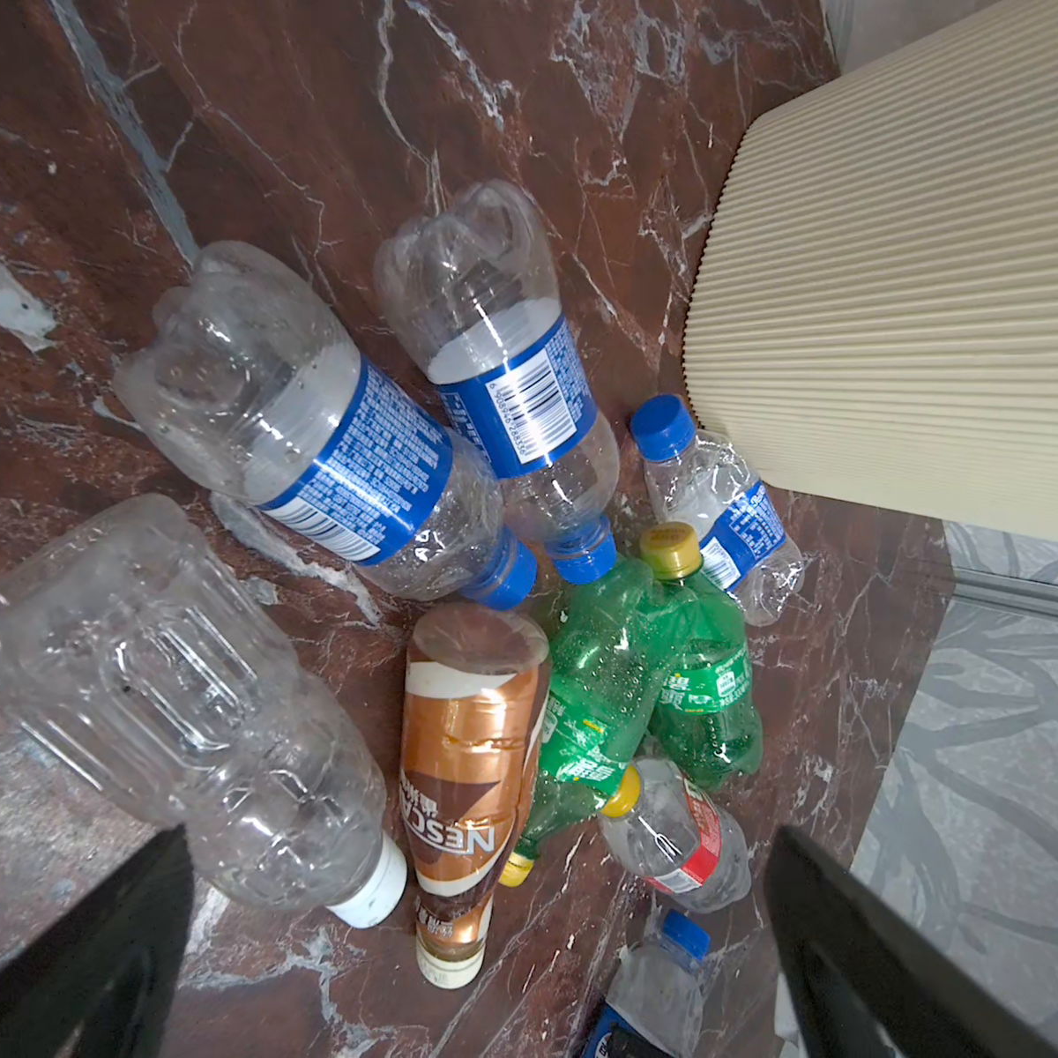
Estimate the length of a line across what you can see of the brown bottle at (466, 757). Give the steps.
Physical size: about 17.0 cm
Edge pixels: (435, 985), (487, 609)
Size in the image = sqrt((487 - 435)^2 + (985 - 609)^2) = 380 px
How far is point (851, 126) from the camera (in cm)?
30.3
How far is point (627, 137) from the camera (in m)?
0.302
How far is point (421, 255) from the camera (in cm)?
19.5
